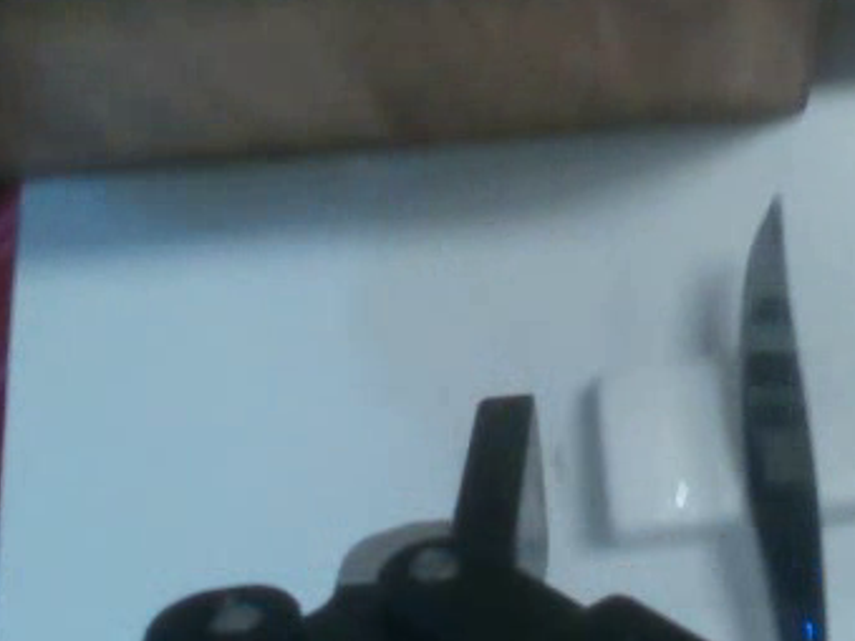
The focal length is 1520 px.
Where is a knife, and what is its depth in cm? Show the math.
Pixel: (775, 442)
Edges: (742, 448), (810, 440)
Size in pixels = sqrt((810 - 742)^2 + (448 - 440)^2) = 68 px
Physical size: about 1.6 cm
Depth = focal length * physical size / size in pixels = 1520 * 1.6 / 68 = 35.8 cm
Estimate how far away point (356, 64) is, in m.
0.350
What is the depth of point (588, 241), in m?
0.410
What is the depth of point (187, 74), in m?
0.349
